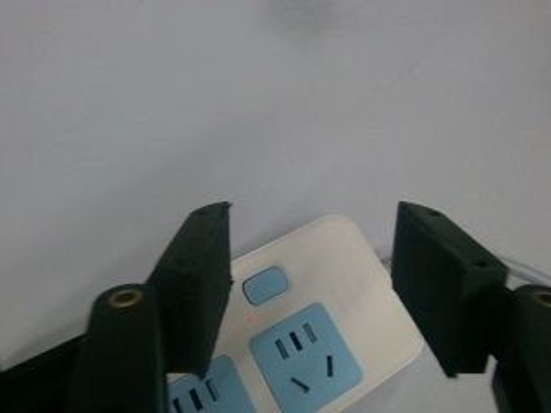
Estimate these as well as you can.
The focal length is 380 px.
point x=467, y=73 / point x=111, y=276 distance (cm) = 26
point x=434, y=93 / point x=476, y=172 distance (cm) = 6
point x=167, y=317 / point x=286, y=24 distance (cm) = 24
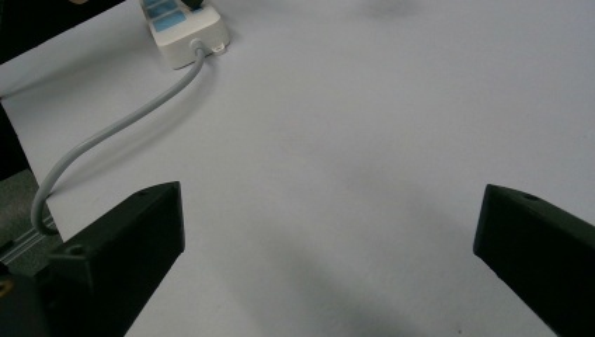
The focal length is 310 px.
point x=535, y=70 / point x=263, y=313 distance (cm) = 23
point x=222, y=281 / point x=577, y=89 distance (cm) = 24
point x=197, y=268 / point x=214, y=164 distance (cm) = 8
